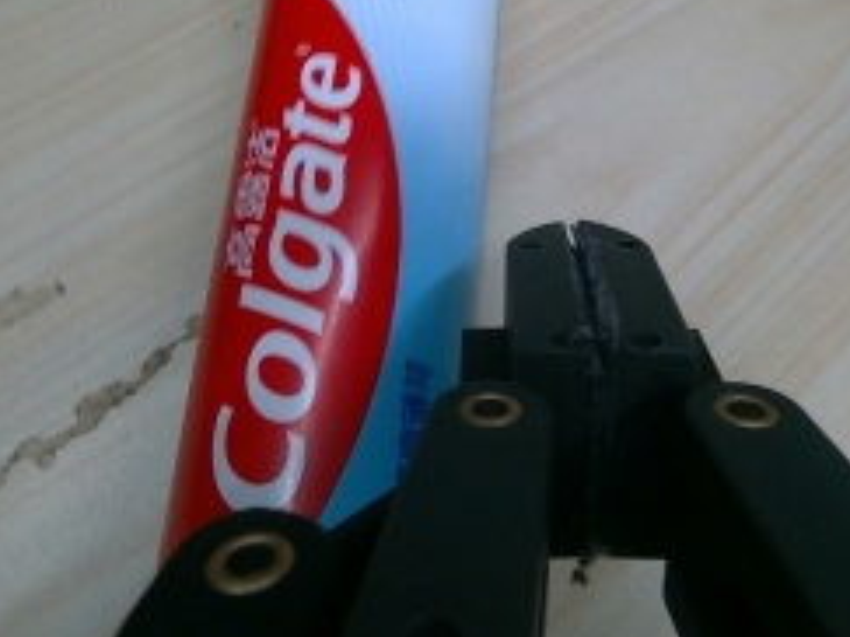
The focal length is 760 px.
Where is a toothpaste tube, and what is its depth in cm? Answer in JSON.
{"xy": [351, 232], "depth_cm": 11.6}
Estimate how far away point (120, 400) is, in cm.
12.9
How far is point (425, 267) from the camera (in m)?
0.12
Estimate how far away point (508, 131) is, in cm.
15.5
